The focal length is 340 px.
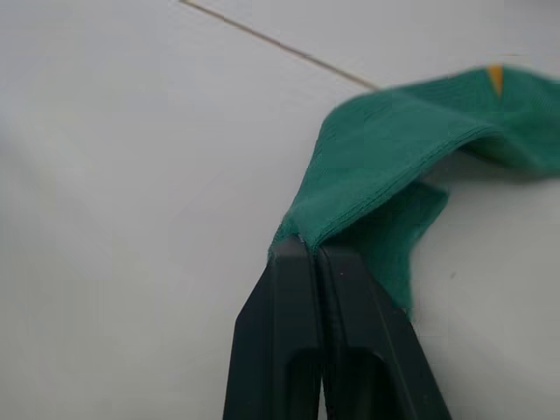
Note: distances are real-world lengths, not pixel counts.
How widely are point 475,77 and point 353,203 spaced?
0.111m

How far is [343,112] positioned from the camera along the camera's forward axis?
157 mm

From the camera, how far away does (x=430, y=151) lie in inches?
4.25

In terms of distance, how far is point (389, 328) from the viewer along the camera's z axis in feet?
0.203

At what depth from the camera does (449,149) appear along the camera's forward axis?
0.107m

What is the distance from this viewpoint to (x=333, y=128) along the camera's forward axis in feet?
0.496

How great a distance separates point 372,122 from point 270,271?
3.70 inches

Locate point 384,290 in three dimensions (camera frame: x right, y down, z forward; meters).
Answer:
(0.021, 0.017, 0.069)

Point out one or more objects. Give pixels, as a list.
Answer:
- fabric [394,149]

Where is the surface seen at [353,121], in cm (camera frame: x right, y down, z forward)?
(3.2, -3.7, 14.9)

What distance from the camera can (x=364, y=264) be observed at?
0.241 feet

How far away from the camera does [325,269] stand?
0.239 ft

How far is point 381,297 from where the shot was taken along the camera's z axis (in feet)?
0.219

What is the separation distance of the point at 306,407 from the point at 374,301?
23mm
